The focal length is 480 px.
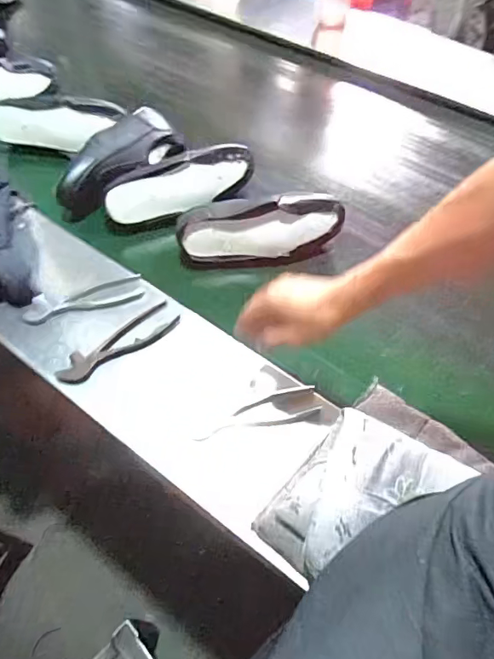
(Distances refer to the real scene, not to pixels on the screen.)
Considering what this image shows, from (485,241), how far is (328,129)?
76.3 centimetres

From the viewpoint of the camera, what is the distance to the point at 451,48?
125.4cm

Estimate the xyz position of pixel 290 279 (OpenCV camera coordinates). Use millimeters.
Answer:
(51, -55, 566)

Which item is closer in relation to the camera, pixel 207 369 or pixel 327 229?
pixel 207 369

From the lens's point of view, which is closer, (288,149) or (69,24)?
(288,149)

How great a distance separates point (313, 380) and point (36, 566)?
0.964 meters

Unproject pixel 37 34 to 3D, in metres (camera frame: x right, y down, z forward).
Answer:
(-0.621, -0.860, 1.518)

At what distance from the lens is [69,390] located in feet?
2.286

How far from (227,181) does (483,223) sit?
579mm

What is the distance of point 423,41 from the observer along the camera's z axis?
1247mm

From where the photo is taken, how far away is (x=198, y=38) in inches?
53.08

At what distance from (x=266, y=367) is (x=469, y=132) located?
734 millimetres

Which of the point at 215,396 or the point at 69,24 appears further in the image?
the point at 69,24

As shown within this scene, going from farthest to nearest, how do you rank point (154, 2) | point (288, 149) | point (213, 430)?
point (154, 2) → point (288, 149) → point (213, 430)

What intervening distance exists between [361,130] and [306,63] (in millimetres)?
259

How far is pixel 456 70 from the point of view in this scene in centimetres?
122.2

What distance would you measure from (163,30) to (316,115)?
526 mm

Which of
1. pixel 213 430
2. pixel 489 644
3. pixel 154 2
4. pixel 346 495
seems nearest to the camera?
pixel 489 644

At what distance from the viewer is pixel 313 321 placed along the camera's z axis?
537 millimetres

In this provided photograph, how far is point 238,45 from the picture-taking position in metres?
1.336

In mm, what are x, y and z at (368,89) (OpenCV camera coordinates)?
(276, -537, 1156)

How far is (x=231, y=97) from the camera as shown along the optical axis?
3.946 feet

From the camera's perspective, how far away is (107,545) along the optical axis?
4.219 ft
